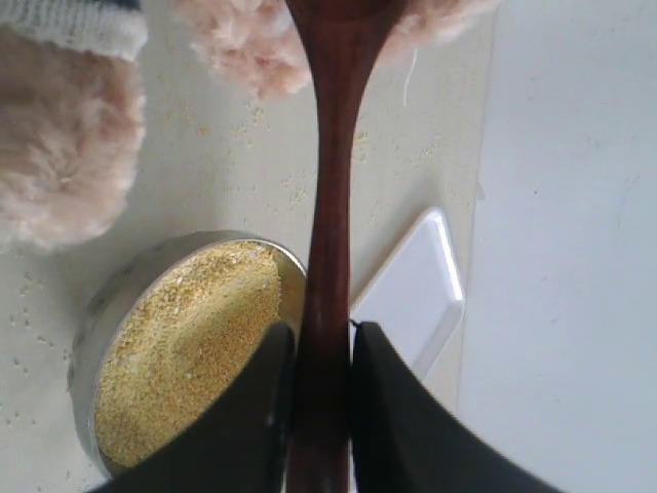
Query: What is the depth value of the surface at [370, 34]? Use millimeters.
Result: 123
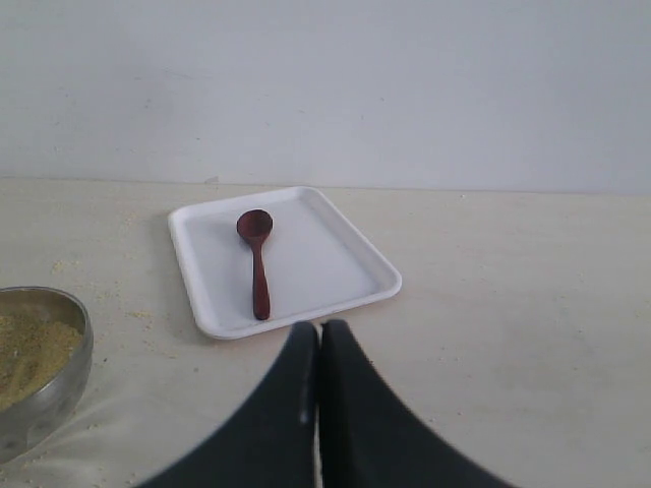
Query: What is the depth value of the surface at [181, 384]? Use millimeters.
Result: 383
